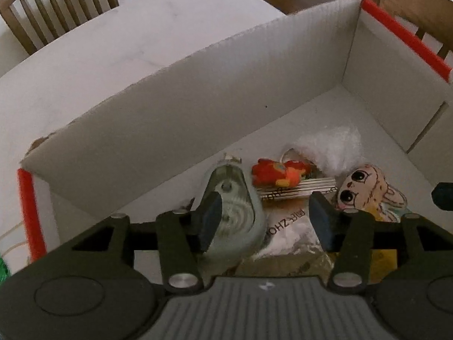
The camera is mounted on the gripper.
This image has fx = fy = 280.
Q: To drag the white cardboard box at column 336, row 63 across to the small red-orange toy, does it go up or down in the image?
A: down
Q: Measured against the white cardboard box at column 336, row 63, does the small red-orange toy sit left or right in the frame?
A: left
